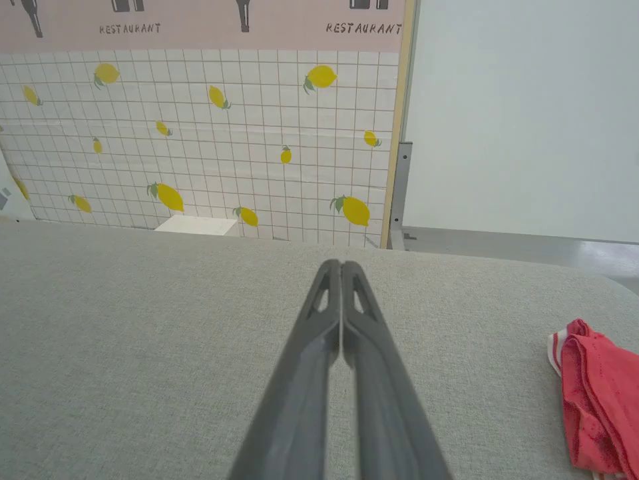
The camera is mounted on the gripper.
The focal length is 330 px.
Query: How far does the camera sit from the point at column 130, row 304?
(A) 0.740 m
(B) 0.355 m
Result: (B)
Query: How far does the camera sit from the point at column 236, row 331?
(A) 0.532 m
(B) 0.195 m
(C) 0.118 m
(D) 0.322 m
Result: (D)
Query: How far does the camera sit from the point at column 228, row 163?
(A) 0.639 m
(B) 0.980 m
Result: (B)
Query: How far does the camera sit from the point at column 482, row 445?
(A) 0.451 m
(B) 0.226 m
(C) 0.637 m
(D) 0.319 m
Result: (B)
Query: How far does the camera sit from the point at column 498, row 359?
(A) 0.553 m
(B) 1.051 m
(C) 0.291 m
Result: (C)
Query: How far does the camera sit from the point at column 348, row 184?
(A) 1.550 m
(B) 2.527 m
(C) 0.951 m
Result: (C)
